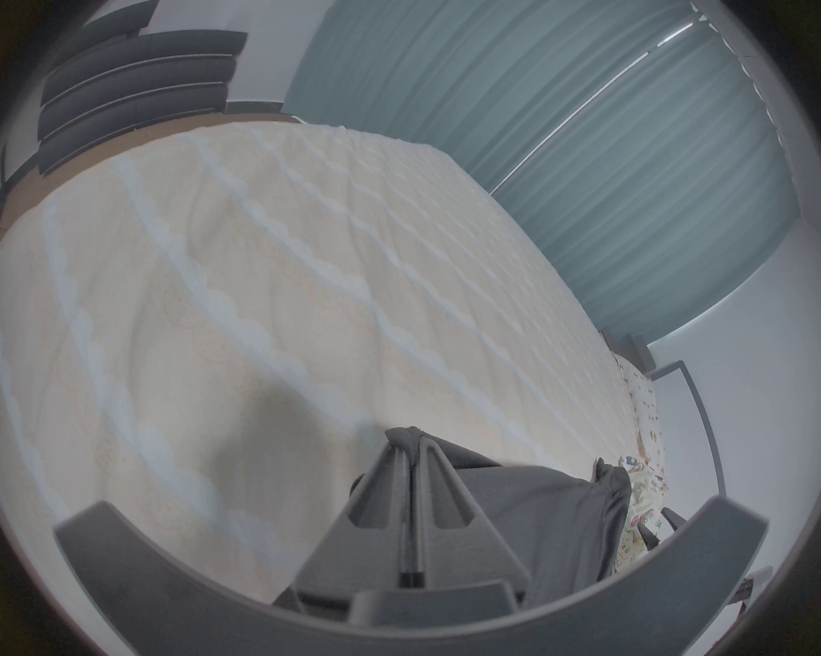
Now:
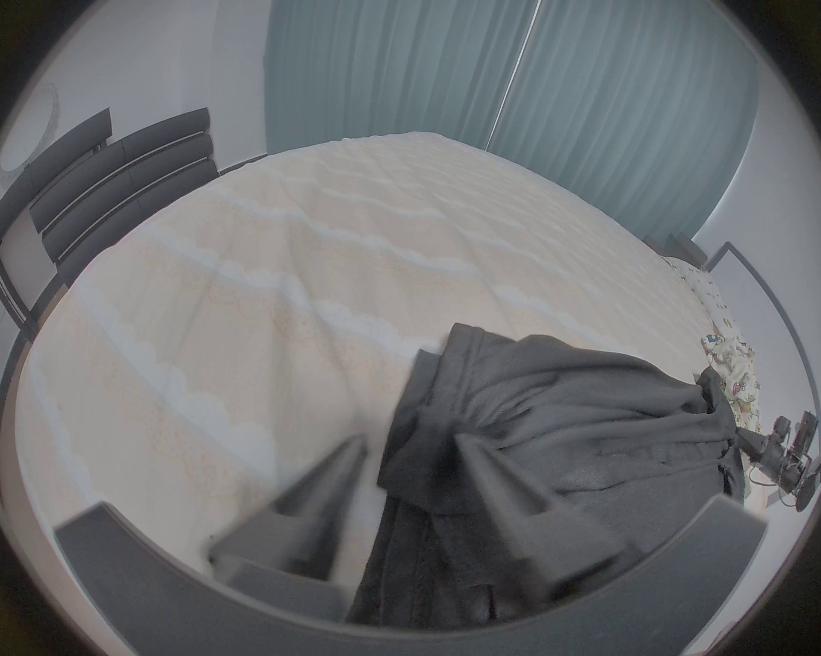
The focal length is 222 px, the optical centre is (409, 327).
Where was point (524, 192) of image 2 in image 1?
[503, 263]
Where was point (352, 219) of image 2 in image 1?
[242, 275]
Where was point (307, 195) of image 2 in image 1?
[217, 210]
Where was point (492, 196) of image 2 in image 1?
[463, 266]
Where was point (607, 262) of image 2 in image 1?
[555, 378]
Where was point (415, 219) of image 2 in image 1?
[330, 296]
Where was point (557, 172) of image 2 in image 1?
[548, 240]
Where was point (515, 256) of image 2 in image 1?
[439, 383]
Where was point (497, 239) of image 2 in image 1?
[430, 350]
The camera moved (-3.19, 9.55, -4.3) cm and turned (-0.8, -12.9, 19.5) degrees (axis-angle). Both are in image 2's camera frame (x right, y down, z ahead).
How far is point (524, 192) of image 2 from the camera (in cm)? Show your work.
Match in image 1: (503, 263)
Lens distortion: too large to triangulate
Depth ~ 41.4 cm
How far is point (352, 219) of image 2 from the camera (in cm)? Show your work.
Match in image 1: (242, 275)
Lens distortion: too large to triangulate
Depth ~ 18.6 cm
